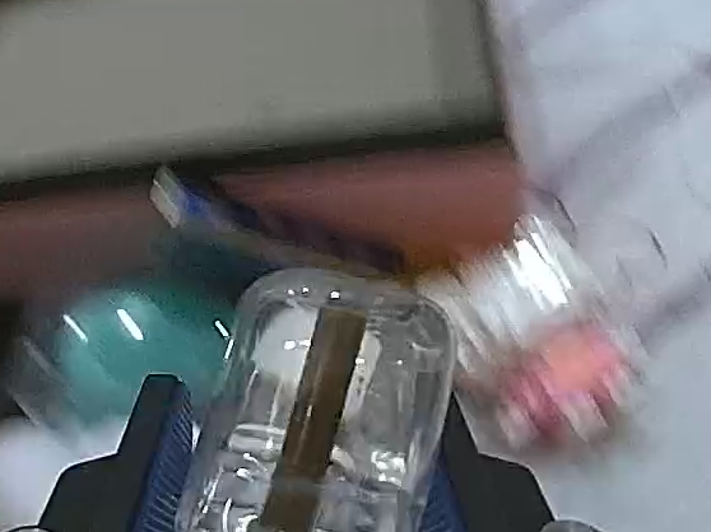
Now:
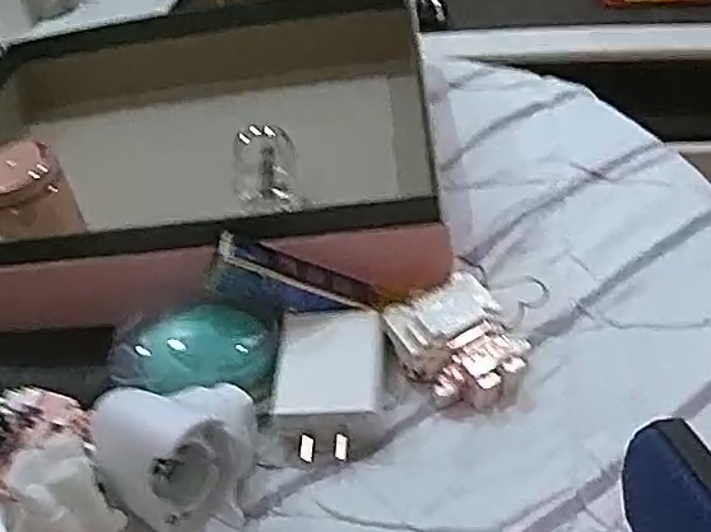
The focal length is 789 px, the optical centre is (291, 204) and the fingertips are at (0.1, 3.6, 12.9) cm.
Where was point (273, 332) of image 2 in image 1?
[244, 324]
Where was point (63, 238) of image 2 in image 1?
out of view
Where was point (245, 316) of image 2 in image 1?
[209, 296]
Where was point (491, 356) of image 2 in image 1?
[583, 365]
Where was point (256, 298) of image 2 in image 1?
[222, 271]
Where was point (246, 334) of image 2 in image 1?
[210, 323]
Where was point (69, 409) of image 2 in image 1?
out of view
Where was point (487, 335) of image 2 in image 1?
[577, 329]
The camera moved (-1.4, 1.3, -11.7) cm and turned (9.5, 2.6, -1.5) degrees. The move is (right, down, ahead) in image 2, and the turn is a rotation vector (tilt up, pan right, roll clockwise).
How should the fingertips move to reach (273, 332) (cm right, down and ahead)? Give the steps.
Match in image 1: (244, 324)
Lens distortion: small
With the camera's turn undone = (244, 324) rotated by (-9.5, -2.6, 1.5) degrees = (200, 462)
Shift in y = 462 - 332 = 130 px
Pixels from centre = 462 - 204 = 258 px
Depth = (focal length × move down - pixels from centre × move ahead) / shift = (789 × 1.3 - 258 × (-11.7)) / 130 = (1025.7 - (-3018.6)) / 130 = 4044.3 / 130 = 31.1 cm
Right of the camera = (x - centre x) × depth / focal length = (273 - 291) × 31.1 / 789 = -0.7 cm
Down from the camera = (y - centre y) × depth / focal length = (332 - 204) × 31.1 / 789 = 5.0 cm
From the fingertips = (right, down, depth) - fingertips = (-0.7, 5.0, 31.1) - (0.1, 3.6, 12.9) = (-0.8, 1.4, 18.2) cm
Between the fingers? no
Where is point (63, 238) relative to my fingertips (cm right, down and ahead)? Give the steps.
Match in image 1: out of view, so can't triangulate
Estimated depth ≈ 32.5 cm
Right of the camera ≈ -9.7 cm
Down from the camera ≈ 1.4 cm
From the fingertips = (right, down, depth) - fingertips = (-9.7, 1.4, 32.5) - (0.1, 3.6, 12.9) = (-9.8, -2.2, 19.6) cm
Between the fingers? no
